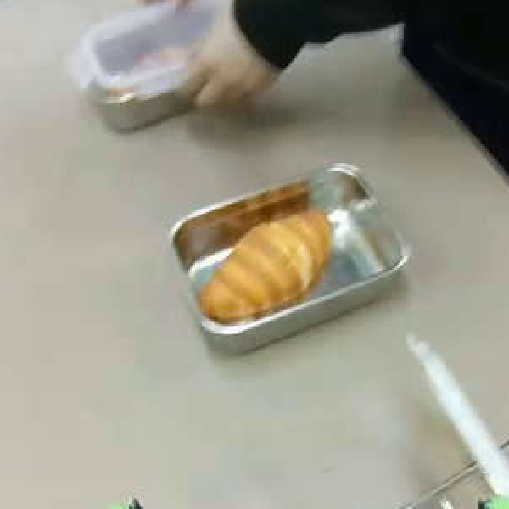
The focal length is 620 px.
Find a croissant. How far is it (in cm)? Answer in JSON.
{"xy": [275, 263], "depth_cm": 51.8}
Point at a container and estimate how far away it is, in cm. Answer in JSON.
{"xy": [365, 238], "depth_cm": 57.4}
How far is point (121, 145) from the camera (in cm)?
65.5
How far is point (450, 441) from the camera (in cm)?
47.7
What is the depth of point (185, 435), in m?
0.49
